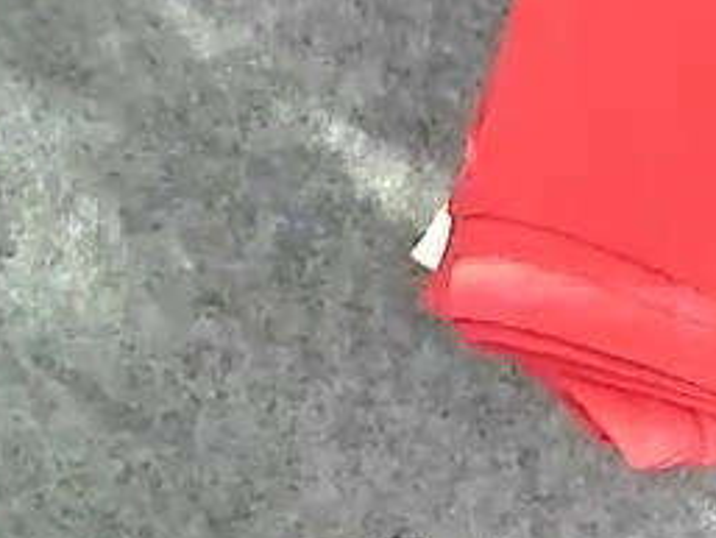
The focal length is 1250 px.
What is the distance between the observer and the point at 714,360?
222 mm

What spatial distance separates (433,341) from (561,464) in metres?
0.041

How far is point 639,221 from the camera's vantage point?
0.219m

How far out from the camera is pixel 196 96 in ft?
0.859

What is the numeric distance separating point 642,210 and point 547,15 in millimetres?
38

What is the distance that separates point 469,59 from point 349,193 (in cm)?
3.8

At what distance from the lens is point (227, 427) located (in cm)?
26.7

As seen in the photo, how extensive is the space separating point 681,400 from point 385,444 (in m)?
0.073

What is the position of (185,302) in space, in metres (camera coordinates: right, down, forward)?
(-0.035, 0.007, 0.264)

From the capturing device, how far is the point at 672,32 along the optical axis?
0.733ft

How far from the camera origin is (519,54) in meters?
0.219

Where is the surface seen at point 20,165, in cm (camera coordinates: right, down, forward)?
(-6.5, -1.9, 25.9)

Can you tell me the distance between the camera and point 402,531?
0.898ft

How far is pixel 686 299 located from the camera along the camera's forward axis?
0.220 metres

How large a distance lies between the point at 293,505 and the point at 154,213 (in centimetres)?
6.8

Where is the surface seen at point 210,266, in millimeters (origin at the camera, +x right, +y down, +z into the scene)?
(-30, 0, 264)

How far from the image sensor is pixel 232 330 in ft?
0.872
